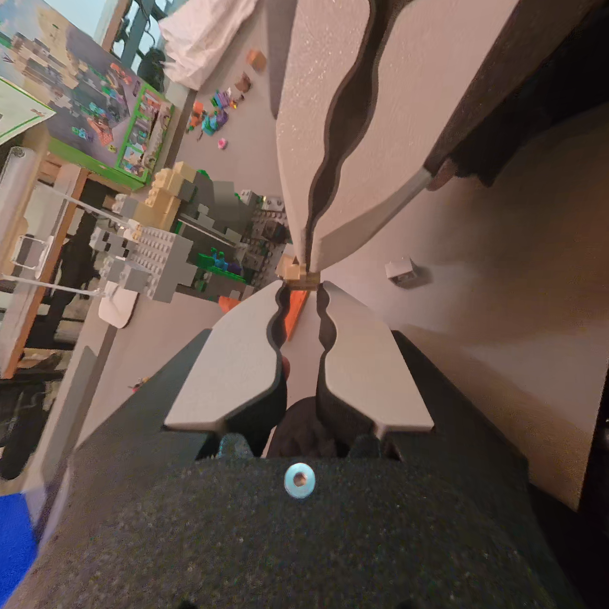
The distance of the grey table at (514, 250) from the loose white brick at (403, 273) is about 5.8 centimeters.
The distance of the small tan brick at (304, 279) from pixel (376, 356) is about 5.4 centimeters.
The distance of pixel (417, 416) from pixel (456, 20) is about 9.9 centimeters.
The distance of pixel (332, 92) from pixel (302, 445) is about 18.4 centimeters.
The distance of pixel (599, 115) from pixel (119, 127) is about 65.7 centimeters.
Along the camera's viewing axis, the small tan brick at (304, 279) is 12.2 centimeters out.
